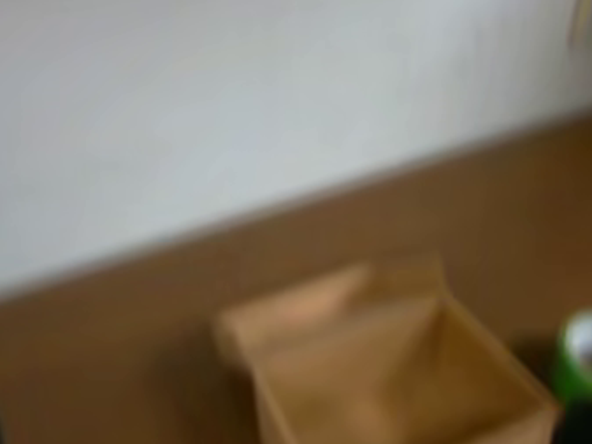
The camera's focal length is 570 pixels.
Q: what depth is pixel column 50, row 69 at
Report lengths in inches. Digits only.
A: 23.3
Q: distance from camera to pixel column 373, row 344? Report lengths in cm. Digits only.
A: 51.7
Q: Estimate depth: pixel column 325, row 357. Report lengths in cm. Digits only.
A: 49.8
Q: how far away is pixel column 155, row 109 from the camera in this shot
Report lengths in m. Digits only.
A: 0.667
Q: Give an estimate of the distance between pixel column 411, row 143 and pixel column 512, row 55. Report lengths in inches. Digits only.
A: 7.9
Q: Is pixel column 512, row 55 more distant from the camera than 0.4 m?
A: yes
